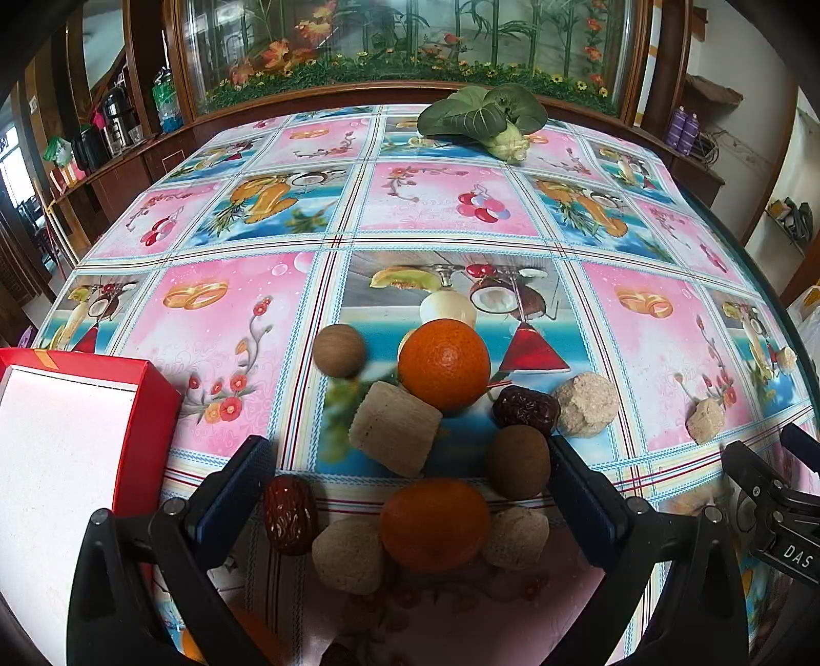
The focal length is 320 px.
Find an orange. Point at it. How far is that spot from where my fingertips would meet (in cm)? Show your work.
Where the fingertips would meet: at (406, 429), depth: about 13.1 cm
Orange: at (442, 359), depth: about 10.4 cm
Forward = object depth - fingertip depth = 10.4 - 13.1 = -2.7 cm
Right of the fingertips: about 1.2 cm
Down from the fingertips: about -3.1 cm
Distance = sqrt(forward^2 + right^2 + down^2) = sqrt((-2.7)^2 + 1.2^2 + (-3.1)^2) = 4.3 cm
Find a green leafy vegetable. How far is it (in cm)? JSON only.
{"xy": [496, 116], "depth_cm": 24.9}
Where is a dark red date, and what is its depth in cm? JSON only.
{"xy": [291, 523], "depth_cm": 8.4}
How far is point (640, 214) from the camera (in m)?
0.24
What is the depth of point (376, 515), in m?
0.10
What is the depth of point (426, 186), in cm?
23.5
